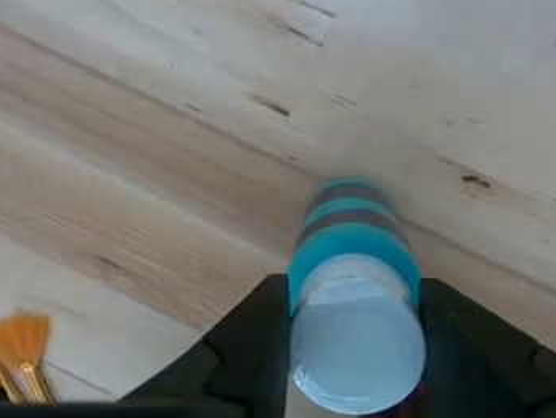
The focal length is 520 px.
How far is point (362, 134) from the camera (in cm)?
18.7
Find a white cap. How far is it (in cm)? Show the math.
Pixel: (357, 333)
Edge pixels: (358, 254), (358, 413)
Span in the image = 413 - 254 = 159 px
True span ≈ 3.1 cm
Distance from the camera = focal length * true span / span in the image = 520 * 3.1 / 159 = 10.1 cm
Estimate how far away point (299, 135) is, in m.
0.189
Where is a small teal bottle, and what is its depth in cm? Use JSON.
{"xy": [354, 272], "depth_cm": 10.2}
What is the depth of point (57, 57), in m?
0.190
